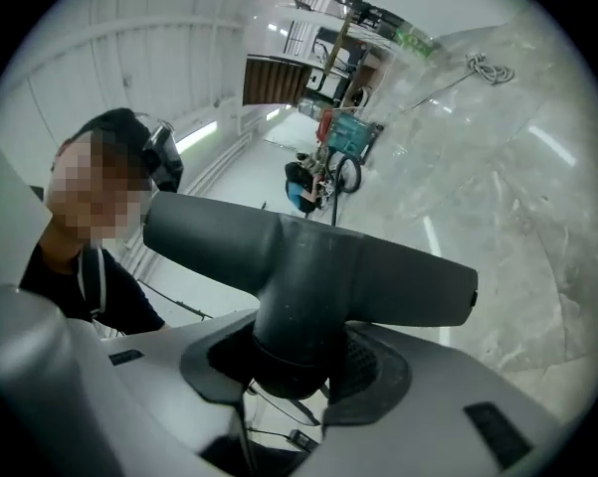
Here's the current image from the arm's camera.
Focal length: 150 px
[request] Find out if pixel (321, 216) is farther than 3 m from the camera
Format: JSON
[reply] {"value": false}
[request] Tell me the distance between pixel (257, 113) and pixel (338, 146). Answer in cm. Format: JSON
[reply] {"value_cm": 431.9}
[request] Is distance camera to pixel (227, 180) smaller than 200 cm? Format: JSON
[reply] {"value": false}
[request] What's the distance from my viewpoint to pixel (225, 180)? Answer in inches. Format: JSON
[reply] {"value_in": 130.7}
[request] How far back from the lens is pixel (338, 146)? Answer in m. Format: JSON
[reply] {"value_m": 1.017}
